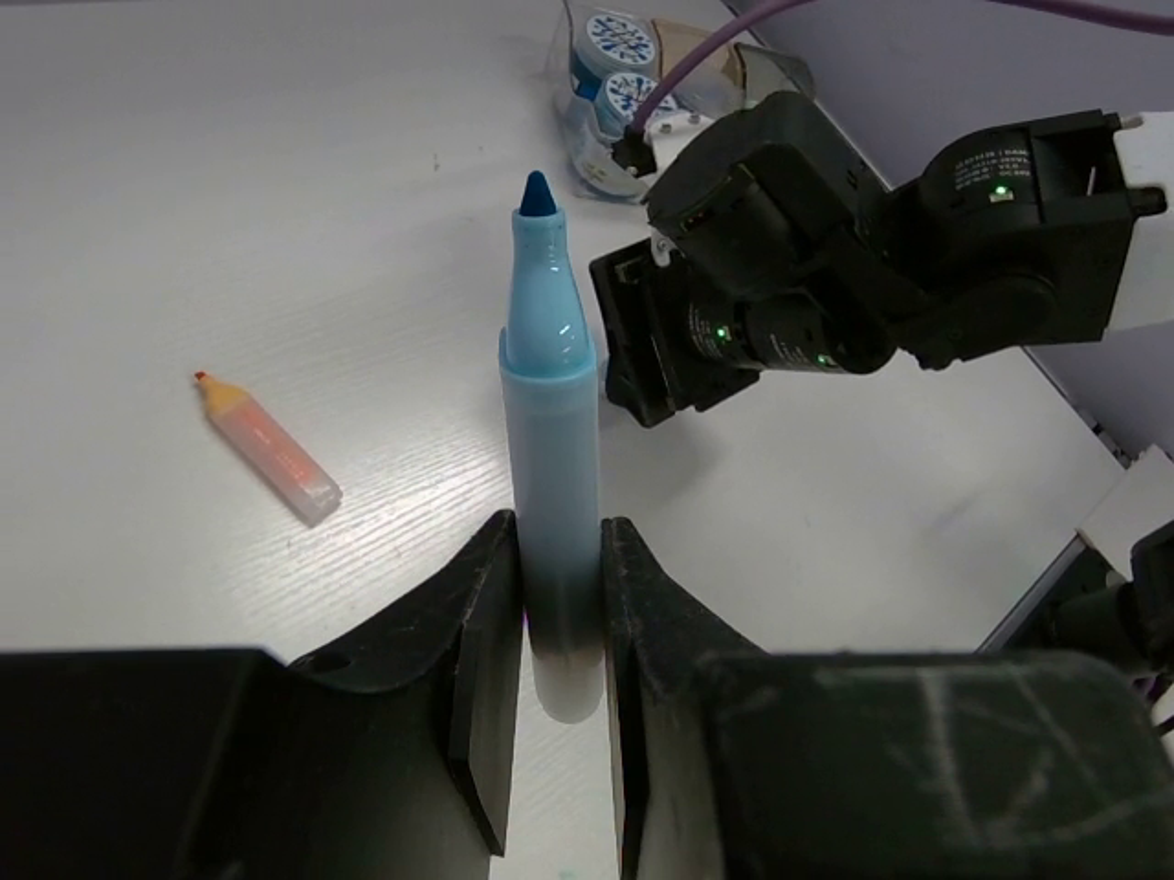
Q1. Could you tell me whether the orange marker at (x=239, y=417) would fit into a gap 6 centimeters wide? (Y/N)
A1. Y

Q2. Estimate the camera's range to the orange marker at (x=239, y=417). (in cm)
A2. roughly 37.3 centimeters

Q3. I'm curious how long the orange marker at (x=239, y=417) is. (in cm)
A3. roughly 10.4 centimeters

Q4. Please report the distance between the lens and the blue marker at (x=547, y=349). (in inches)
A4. roughly 3.9 inches

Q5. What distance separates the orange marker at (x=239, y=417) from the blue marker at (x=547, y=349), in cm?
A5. roughly 32.6 centimeters

